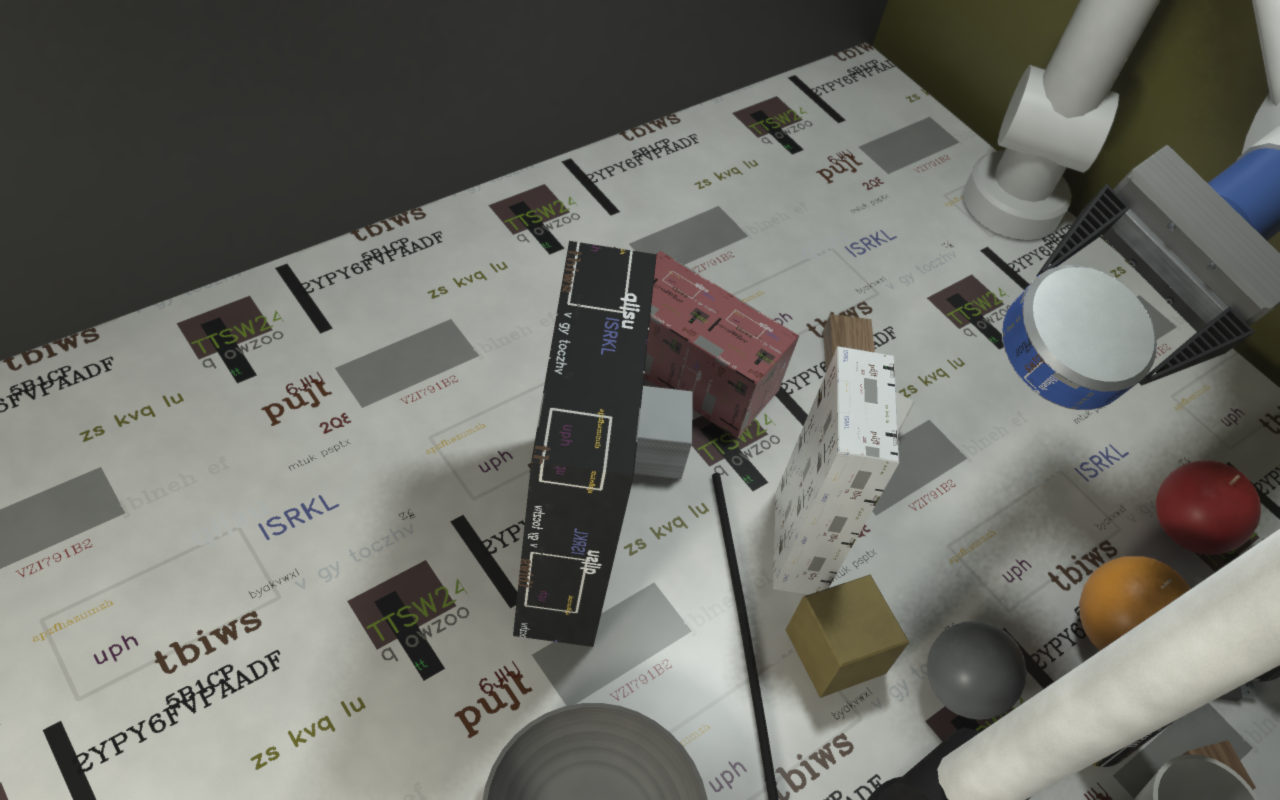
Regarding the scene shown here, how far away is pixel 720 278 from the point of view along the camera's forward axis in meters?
1.04

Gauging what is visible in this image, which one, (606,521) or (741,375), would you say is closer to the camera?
(606,521)

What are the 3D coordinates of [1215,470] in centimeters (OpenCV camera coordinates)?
(44.9, 5.5, 89.0)

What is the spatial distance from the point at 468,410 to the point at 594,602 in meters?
0.23

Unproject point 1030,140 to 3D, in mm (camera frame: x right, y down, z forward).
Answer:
(358, -238, 1047)

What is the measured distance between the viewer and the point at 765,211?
1.10 m

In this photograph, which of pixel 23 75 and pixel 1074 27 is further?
pixel 1074 27

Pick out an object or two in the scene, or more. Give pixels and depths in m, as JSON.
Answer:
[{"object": "cube", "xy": [846, 635], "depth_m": 0.774}, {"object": "box", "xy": [584, 443], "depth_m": 0.639}]

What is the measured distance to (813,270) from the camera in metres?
1.06

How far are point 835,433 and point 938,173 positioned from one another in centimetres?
54.4

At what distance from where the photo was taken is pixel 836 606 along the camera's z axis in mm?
786

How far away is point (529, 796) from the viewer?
72.9cm

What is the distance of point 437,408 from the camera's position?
909 mm

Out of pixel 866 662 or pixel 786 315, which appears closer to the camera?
pixel 866 662

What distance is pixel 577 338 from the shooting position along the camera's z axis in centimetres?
68.4

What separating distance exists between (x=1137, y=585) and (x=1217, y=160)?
0.46 m

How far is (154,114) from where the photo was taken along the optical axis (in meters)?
0.81

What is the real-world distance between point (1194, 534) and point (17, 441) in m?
0.89
